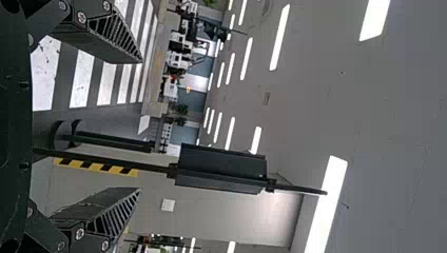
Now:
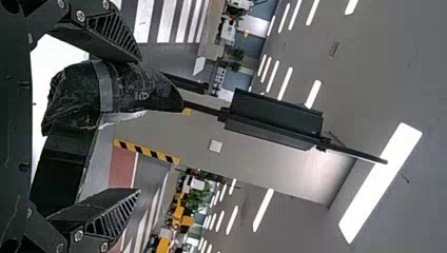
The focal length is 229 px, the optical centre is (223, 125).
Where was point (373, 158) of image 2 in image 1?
[316, 191]
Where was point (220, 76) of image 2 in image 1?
[167, 132]
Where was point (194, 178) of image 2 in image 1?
[148, 247]
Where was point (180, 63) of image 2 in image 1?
[124, 124]
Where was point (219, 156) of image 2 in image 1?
[173, 215]
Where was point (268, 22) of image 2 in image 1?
[207, 79]
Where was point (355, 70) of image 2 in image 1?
[287, 115]
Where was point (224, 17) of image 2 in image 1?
[165, 77]
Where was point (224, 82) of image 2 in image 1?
[171, 137]
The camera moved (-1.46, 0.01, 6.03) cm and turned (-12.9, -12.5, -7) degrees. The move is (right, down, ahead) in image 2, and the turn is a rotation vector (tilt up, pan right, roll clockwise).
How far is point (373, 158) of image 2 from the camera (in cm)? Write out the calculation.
In image 1: (316, 191)
Lens distortion: small
Corrected for the turn = (316, 191) rotated by (12.9, 12.5, 7) degrees = (368, 157)
Parallax in x = 368 − 373 = -5 px, too small to triangulate
Estimated depth ≈ 169.4 cm
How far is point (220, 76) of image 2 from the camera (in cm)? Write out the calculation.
In image 1: (167, 132)
Lens distortion: small
Corrected for the turn = (167, 132) rotated by (12.9, 12.5, 7) degrees = (220, 76)
Parallax in x = 220 − 220 = 0 px, too small to triangulate
Estimated depth ≈ 1058.0 cm
